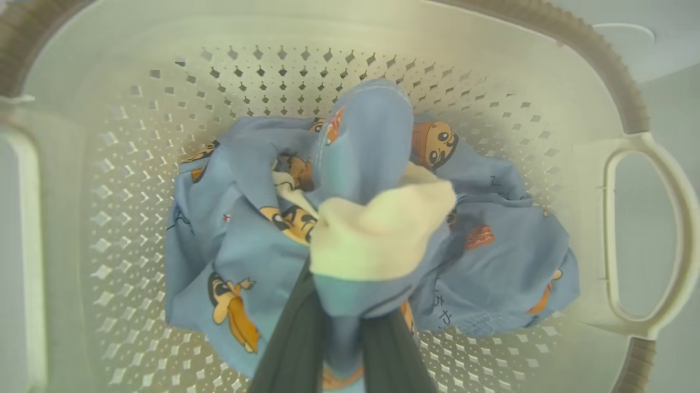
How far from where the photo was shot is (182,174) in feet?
0.526

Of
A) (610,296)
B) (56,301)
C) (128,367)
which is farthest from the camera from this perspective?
(610,296)

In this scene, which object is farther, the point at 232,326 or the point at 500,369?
the point at 500,369

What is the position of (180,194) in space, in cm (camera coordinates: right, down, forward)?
(-10.0, 0.0, 15.9)

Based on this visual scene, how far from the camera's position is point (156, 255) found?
0.148 m

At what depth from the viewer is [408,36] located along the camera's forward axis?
4.80 inches

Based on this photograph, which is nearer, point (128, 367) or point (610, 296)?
point (128, 367)

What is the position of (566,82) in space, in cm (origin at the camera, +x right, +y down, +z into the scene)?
(11.7, -6.0, 14.0)

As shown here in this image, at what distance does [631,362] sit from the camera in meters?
0.136

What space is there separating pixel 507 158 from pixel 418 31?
124 mm

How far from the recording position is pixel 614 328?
0.146 metres

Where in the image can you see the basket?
[126,180]

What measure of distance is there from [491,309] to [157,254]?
0.190m

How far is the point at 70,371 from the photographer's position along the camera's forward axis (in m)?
0.094

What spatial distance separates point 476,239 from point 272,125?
0.147 meters

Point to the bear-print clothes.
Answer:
(360, 180)

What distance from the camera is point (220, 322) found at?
0.133 m

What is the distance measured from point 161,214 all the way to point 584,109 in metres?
0.245

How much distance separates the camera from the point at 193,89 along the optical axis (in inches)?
5.16
